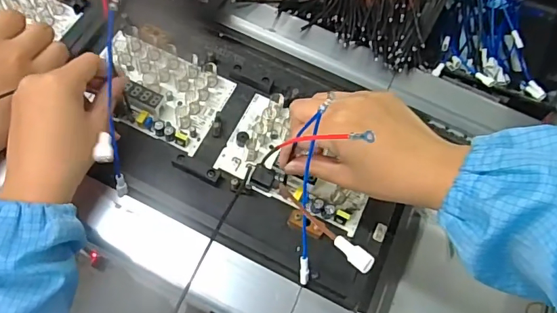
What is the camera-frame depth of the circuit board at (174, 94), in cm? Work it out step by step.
Edge pixels: (113, 38), (231, 95)
Real span parallel to the image plane ≈ 12.5 cm
Span in pixels = √((231 - 113)² + (95 - 38)²) = 131 px
Focal length ≈ 450 px
Depth = focal length · real span / span in pixels = 450 · 12.5 / 131 = 42.9 cm
